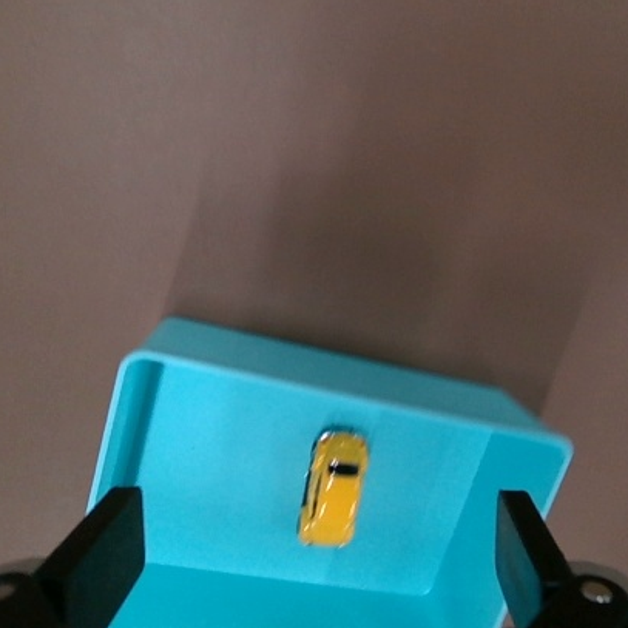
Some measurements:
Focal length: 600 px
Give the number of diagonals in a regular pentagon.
Five
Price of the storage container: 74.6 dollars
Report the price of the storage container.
74.6 dollars
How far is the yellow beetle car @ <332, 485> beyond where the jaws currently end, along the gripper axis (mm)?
That'd be 298 mm.
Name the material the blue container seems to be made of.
Plastic
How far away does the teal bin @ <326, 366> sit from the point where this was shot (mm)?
I'd estimate 432 mm.
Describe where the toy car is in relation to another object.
The toy car is in the blue container.
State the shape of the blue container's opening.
Rectangular with rounded corners
